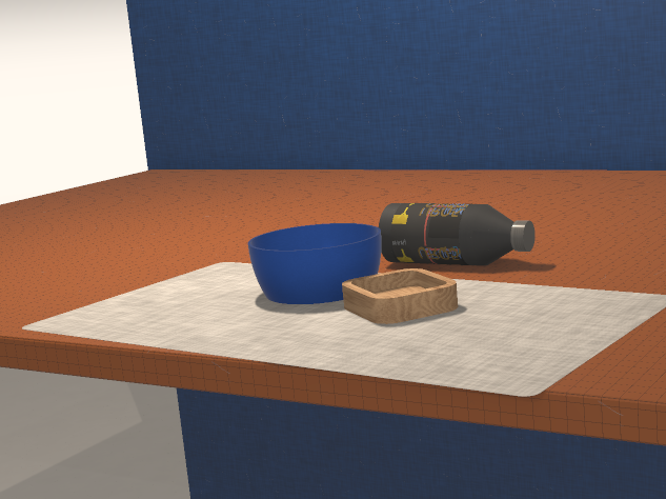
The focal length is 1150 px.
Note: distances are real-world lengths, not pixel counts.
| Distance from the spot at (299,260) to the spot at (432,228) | 16 cm |
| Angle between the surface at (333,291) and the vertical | 20 degrees |
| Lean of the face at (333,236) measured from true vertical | 5 degrees |
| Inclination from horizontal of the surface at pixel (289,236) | 87 degrees |
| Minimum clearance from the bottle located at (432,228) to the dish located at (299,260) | 3 cm |
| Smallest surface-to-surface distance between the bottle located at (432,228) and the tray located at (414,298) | 8 cm |
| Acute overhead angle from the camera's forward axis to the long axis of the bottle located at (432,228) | 57 degrees |
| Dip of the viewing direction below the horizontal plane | 12 degrees |
